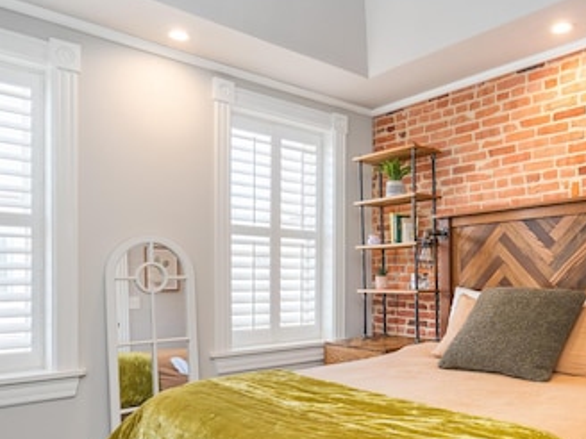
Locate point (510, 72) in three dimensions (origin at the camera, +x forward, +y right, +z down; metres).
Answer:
(3.54, 1.45, -0.98)

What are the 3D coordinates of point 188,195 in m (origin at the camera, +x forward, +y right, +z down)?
(3.70, -0.65, -0.14)

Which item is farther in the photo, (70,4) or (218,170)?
(218,170)

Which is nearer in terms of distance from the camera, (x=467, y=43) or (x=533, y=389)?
(x=533, y=389)

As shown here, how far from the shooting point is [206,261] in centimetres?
372

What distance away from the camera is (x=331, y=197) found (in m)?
4.43

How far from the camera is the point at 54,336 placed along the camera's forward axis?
318 cm

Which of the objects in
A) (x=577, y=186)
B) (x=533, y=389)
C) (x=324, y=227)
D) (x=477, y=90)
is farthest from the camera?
(x=324, y=227)

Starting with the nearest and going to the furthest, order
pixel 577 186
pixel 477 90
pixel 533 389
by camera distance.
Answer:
pixel 533 389 < pixel 577 186 < pixel 477 90

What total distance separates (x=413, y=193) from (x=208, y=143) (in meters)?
1.46

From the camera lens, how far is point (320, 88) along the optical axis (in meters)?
4.22

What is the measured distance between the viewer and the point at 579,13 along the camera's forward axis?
279 centimetres

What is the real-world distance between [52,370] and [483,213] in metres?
2.70

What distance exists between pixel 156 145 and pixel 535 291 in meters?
2.43

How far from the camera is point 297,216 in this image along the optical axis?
428 cm

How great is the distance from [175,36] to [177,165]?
2.48 ft

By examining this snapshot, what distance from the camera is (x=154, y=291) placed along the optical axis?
348 centimetres

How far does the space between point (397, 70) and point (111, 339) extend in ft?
8.17

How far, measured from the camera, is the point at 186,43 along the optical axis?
359 centimetres

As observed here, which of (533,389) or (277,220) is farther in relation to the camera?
(277,220)

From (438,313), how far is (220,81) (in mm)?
2192

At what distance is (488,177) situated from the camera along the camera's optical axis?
365 cm

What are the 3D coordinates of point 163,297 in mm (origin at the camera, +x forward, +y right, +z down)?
(3517, -779, 495)
